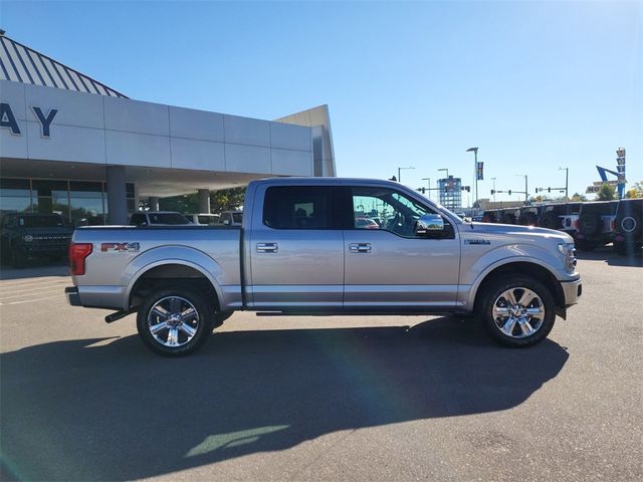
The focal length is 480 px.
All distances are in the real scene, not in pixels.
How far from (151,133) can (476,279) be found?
61.3 ft

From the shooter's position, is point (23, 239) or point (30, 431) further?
point (23, 239)

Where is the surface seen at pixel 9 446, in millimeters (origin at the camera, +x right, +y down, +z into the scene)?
(-2325, 1531, 3549)

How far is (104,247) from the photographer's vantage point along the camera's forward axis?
5551 mm

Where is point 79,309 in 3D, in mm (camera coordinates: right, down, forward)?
(-4421, 1259, 8711)

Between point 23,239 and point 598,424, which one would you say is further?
point 23,239

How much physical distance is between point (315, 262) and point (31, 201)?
25.0m

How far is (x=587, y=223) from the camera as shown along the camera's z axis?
18844 mm

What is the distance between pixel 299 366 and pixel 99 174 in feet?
74.2

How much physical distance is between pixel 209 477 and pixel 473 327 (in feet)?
15.5

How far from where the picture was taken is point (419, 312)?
5695mm

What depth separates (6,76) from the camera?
65.7 feet

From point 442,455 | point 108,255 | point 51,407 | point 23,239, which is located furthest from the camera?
point 23,239

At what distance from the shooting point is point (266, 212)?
18.9 feet

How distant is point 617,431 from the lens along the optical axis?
3576 millimetres

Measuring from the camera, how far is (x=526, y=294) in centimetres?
564

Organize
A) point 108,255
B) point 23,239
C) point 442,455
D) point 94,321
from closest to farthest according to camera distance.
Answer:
1. point 442,455
2. point 108,255
3. point 94,321
4. point 23,239

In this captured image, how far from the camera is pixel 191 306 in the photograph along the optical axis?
5637 mm

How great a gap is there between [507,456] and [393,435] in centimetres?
80

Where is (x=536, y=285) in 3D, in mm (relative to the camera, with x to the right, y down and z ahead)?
(2527, 527, 5609)

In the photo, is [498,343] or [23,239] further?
[23,239]

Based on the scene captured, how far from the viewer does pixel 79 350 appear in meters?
6.03

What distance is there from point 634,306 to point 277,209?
637 cm
